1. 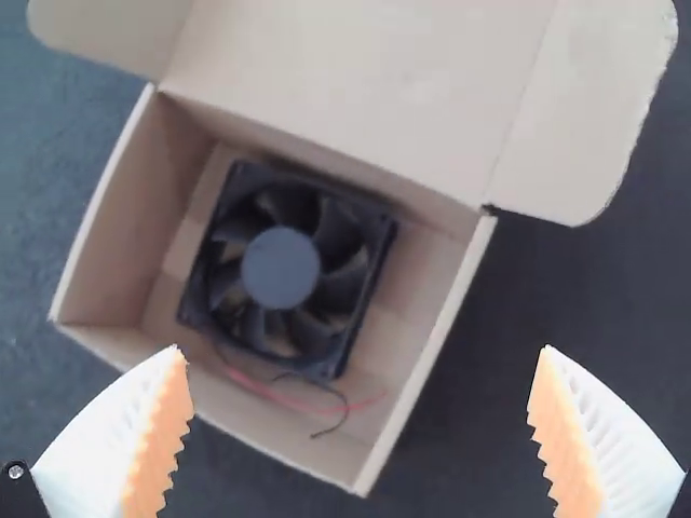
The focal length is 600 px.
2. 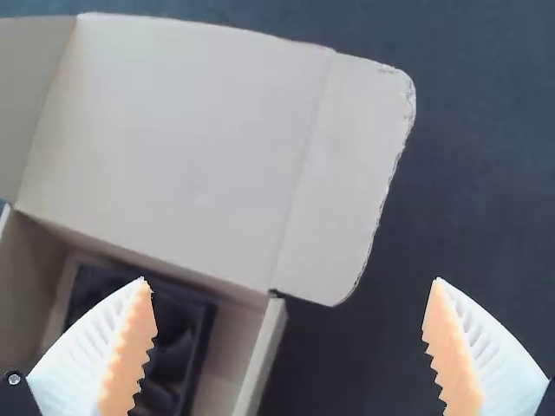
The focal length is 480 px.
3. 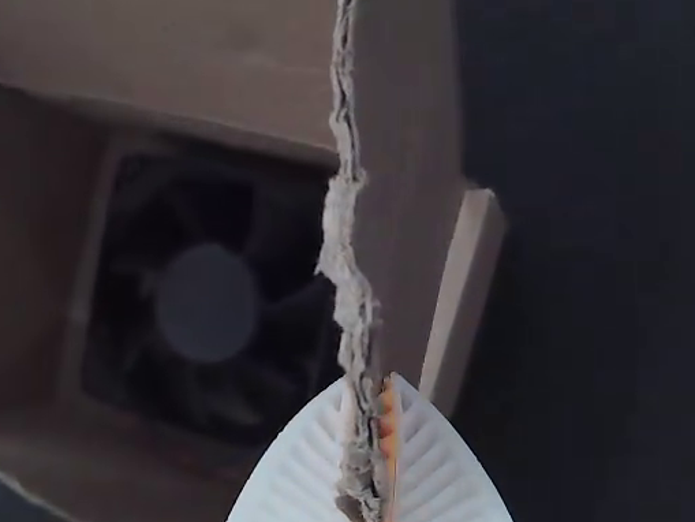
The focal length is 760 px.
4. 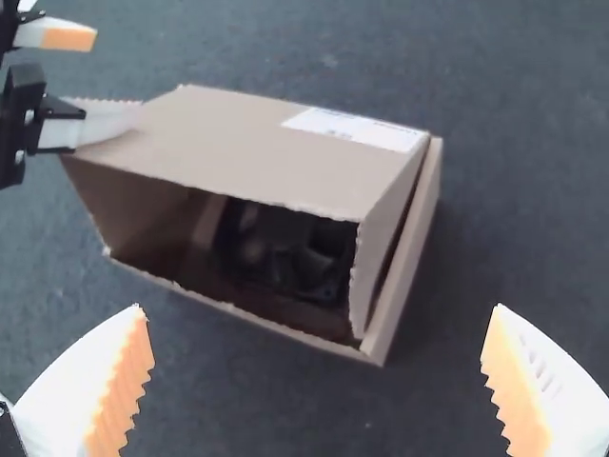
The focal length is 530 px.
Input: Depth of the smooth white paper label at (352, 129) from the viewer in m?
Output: 0.284
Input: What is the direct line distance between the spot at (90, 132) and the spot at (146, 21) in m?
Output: 0.301
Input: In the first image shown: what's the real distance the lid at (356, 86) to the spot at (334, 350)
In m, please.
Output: 0.135
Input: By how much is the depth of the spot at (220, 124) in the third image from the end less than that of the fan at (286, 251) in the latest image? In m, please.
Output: 0.120
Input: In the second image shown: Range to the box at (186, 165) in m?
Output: 0.232
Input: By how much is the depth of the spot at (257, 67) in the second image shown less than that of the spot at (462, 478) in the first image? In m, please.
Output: 0.074
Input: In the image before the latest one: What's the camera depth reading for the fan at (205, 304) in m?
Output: 0.265
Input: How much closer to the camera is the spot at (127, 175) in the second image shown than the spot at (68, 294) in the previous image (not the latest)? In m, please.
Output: 0.067
